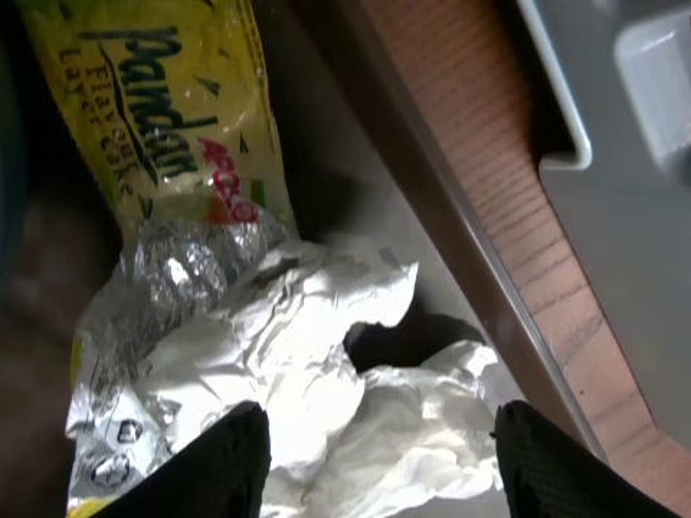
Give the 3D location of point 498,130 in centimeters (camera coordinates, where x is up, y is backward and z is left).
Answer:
(4.4, -15.5, -5.2)

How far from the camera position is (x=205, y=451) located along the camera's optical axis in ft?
0.237

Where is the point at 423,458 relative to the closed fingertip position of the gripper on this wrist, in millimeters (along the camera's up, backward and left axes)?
(-27, -46, -18)

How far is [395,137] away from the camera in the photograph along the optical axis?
14.8 centimetres

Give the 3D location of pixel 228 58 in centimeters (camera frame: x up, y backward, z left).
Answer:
(5.2, -12.4, 3.0)

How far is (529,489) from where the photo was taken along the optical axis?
7.6 centimetres

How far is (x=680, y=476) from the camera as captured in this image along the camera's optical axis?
0.217 meters

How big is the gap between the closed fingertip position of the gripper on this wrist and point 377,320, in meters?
0.035

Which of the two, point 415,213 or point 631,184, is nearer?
point 631,184

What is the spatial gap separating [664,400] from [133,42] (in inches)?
8.81

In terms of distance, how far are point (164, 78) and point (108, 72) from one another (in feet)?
0.045

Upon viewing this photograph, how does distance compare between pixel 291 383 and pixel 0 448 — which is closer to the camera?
pixel 291 383

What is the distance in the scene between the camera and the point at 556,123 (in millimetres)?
157

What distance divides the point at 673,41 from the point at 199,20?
0.361ft

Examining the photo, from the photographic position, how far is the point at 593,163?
0.413 feet

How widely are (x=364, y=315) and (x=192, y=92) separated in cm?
7.4

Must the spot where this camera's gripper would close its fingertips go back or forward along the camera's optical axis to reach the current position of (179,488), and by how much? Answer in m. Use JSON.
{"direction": "back", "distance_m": 0.033}

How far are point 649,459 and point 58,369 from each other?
25.1 cm

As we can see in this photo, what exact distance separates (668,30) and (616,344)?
0.139 metres

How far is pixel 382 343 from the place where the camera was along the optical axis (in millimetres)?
170

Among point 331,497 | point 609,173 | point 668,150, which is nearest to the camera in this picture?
point 668,150

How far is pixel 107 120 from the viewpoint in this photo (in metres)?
0.125

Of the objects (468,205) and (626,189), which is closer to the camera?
(626,189)

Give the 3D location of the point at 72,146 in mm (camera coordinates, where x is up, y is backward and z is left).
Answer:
(33, -140, 78)

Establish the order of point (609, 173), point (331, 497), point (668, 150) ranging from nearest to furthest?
point (668, 150) < point (609, 173) < point (331, 497)

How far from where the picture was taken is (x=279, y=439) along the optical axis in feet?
0.448

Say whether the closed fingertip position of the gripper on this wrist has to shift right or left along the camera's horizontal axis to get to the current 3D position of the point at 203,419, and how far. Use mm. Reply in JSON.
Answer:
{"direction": "left", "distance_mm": 39}
